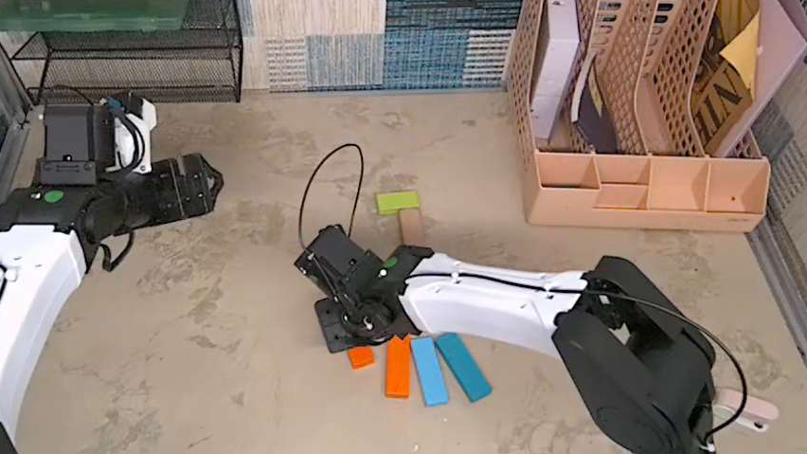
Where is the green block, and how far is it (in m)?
(389, 203), 1.088 m
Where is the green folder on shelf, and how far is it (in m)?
(23, 7), 1.012 m
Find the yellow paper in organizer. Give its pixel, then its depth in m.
(744, 51), 0.918 m
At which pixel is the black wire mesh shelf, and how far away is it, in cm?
(187, 63), 121.4 cm
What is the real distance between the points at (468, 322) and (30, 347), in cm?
35.7
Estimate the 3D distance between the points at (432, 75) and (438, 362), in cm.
53.1
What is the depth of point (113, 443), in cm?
87.0
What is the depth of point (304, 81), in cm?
124.6
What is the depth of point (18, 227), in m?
0.572
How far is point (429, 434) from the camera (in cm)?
87.5
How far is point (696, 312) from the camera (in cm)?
97.5
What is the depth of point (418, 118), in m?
1.217
